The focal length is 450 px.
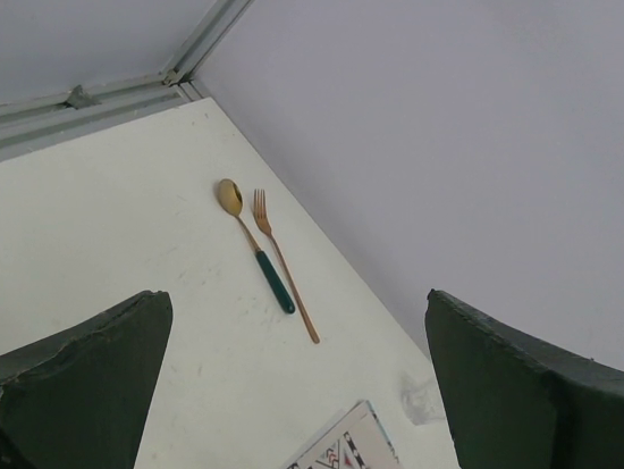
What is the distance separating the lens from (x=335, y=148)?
26.17 inches

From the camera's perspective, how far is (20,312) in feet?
1.006

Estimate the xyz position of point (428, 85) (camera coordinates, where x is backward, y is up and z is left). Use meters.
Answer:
(-0.593, 0.195, -0.152)

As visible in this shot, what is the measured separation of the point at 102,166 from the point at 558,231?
0.577 m

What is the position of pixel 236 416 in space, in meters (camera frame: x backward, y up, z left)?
(-0.397, -0.165, 0.069)

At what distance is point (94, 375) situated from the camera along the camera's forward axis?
9.4cm

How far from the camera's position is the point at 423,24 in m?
0.566

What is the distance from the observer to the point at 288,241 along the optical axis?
0.613 metres

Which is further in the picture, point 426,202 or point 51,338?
point 426,202

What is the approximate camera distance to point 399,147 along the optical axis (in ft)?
2.085

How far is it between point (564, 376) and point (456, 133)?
0.570 metres

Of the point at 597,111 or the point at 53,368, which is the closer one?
the point at 53,368

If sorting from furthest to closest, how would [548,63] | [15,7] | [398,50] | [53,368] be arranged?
[398,50]
[548,63]
[15,7]
[53,368]

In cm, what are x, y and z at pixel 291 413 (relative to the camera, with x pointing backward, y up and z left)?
(-44.8, -18.3, 2.2)

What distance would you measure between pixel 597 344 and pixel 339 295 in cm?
39.1

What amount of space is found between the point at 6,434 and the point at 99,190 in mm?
392

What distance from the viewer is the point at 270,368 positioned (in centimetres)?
46.0

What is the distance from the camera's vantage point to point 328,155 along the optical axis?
26.45 inches

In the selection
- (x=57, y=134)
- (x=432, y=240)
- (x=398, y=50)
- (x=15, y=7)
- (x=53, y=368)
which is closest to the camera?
(x=53, y=368)

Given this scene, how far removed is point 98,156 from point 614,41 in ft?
1.885

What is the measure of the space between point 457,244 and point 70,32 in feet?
1.818

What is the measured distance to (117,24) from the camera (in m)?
0.481

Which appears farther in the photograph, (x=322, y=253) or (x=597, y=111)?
(x=322, y=253)
